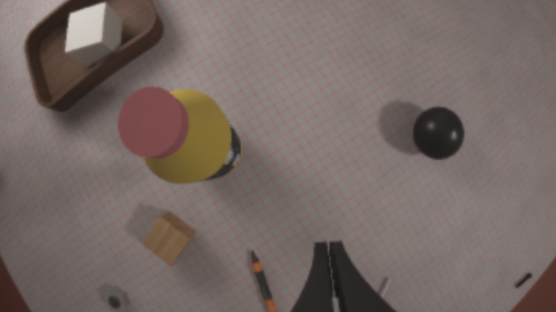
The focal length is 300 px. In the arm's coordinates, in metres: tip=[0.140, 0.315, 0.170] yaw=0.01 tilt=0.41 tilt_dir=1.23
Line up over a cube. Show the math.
Cube: pixel (93, 34)
Where the gripper would land: (293, 208)
Gap right in the image: about -0.201 m
Gap up in the image: about 0.178 m
Image right, in the arm's axes = (cos(yaw), sin(yaw)) = (cos(0.01), sin(0.01)) = (1.000, 0.010)
Image up, in the arm's axes = (-sin(yaw), cos(yaw)) = (-0.010, 1.000)
Move = gap right * image right + gap up * image up = -0.201 * (1.000, 0.010) + 0.178 * (-0.010, 1.000) = (-0.203, 0.176) m
Target = tip + move = (0.140, 0.315) + (-0.203, 0.176) = (-0.063, 0.491) m
Length of the move = sqrt((-0.203)^2 + 0.176^2) = 0.269 m
Lined up already (within 0.02 m)? 0.269 >= 0.02, so no
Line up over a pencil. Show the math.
Pencil: pixel (266, 291)
Where the gripper would land: (293, 208)
Gap right in the image: about -0.034 m
Gap up in the image: about -0.086 m
Image right, in the arm's axes = (cos(yaw), sin(yaw)) = (cos(0.01), sin(0.01)) = (1.000, 0.010)
Image up, in the arm's axes = (-sin(yaw), cos(yaw)) = (-0.010, 1.000)
Move = gap right * image right + gap up * image up = -0.034 * (1.000, 0.010) + (-0.086) * (-0.010, 1.000) = (-0.033, -0.086) m
Target = tip + move = (0.140, 0.315) + (-0.033, -0.086) = (0.107, 0.229) m
Length of the move = sqrt((-0.033)^2 + (-0.086)^2) = 0.092 m
Lined up already (within 0.02 m)? 0.092 >= 0.02, so no
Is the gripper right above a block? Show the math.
Block: pixel (170, 238)
Where the gripper would land: (293, 208)
Gap right in the image: about -0.120 m
Gap up in the image: about -0.020 m
Image right, in the arm's axes = (cos(yaw), sin(yaw)) = (cos(0.01), sin(0.01)) = (1.000, 0.010)
Image up, in the arm's axes = (-sin(yaw), cos(yaw)) = (-0.010, 1.000)
Move = gap right * image right + gap up * image up = -0.120 * (1.000, 0.010) + (-0.020) * (-0.010, 1.000) = (-0.120, -0.021) m
Target = tip + move = (0.140, 0.315) + (-0.120, -0.021) = (0.020, 0.294) m
Length of the move = sqrt((-0.120)^2 + (-0.021)^2) = 0.122 m
Lined up (within 0.02 m)? 0.122 >= 0.02, so no
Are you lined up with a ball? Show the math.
Ball: pixel (438, 132)
Where the gripper would land: (293, 208)
Gap right in the image: about 0.140 m
Gap up in the image: about 0.069 m
Image right, in the arm's axes = (cos(yaw), sin(yaw)) = (cos(0.01), sin(0.01)) = (1.000, 0.010)
Image up, in the arm's axes = (-sin(yaw), cos(yaw)) = (-0.010, 1.000)
Move = gap right * image right + gap up * image up = 0.140 * (1.000, 0.010) + 0.069 * (-0.010, 1.000) = (0.139, 0.070) m
Target = tip + move = (0.140, 0.315) + (0.139, 0.070) = (0.279, 0.385) m
Length of the move = sqrt(0.139^2 + 0.070^2) = 0.156 m
Lined up (within 0.02 m)? 0.156 >= 0.02, so no
